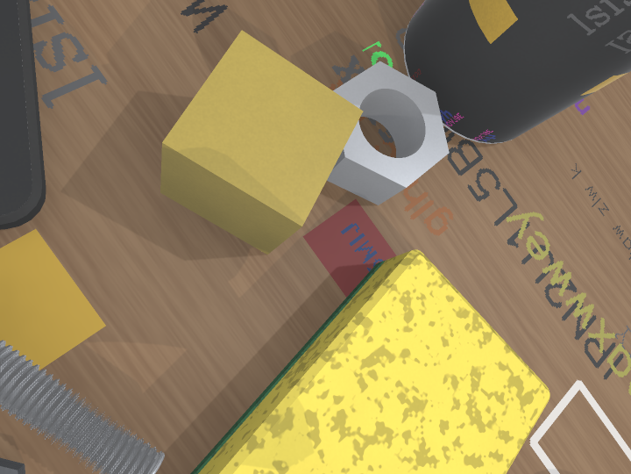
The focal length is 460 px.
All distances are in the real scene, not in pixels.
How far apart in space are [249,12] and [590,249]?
0.544ft

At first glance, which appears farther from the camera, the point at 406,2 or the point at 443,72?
the point at 406,2

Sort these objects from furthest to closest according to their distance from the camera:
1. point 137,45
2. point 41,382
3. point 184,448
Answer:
point 137,45 > point 184,448 > point 41,382

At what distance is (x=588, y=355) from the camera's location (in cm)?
18.3

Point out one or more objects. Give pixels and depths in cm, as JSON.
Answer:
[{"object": "nut", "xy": [405, 125], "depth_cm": 16.6}, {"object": "block", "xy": [256, 145], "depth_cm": 11.5}, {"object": "bolt", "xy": [69, 419], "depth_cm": 10.7}, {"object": "sponge", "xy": [391, 389], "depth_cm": 12.6}]

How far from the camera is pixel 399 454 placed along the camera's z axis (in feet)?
0.40

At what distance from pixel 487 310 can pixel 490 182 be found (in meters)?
0.05

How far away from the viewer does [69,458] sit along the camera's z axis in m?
0.12

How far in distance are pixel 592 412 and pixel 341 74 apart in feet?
0.52

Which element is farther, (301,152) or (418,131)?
(418,131)

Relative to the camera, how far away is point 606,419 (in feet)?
0.59

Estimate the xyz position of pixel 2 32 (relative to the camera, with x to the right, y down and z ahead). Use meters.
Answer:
(-0.088, -0.057, 0.130)

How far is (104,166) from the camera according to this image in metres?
0.14

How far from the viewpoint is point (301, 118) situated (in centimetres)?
12.1

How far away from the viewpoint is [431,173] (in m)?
0.18

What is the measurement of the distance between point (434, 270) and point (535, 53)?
0.07 metres

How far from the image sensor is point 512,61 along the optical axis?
142 mm

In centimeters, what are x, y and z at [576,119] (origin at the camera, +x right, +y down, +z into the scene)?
(11.7, -5.3, 20.9)
